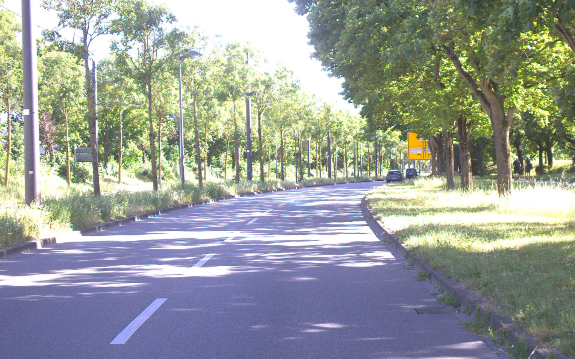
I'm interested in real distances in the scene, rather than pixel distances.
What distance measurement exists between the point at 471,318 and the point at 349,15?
20.6 meters

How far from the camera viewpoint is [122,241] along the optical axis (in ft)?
68.0

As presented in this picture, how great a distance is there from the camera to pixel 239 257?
17.0m

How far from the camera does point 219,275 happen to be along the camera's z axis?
14.3 meters

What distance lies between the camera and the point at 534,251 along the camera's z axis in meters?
15.2

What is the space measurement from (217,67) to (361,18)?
67.5 feet

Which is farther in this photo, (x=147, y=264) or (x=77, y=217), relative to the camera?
(x=77, y=217)

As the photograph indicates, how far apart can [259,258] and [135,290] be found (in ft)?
14.7

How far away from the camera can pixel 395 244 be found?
19.9 m

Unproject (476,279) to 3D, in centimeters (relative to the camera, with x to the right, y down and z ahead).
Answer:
(221, 119, 1184)

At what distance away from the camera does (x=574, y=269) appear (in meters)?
12.0

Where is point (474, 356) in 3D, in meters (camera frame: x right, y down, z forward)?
(1.52, 1.45, 8.29)

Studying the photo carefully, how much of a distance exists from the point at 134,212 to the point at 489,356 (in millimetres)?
21311

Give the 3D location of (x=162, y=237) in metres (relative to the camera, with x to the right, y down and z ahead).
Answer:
(-2.59, 1.28, 21.54)

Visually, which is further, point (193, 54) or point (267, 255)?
point (193, 54)

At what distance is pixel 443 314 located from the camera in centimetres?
1059

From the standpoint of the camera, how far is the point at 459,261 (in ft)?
45.7

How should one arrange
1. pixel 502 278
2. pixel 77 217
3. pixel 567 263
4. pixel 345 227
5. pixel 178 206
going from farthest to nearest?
pixel 178 206
pixel 345 227
pixel 77 217
pixel 567 263
pixel 502 278

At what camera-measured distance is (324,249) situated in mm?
18750

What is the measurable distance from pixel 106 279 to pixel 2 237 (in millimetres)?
4026

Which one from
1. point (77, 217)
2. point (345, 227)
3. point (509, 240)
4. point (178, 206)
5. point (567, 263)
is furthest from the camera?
point (178, 206)

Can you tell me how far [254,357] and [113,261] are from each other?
846cm

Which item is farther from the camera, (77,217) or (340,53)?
(340,53)
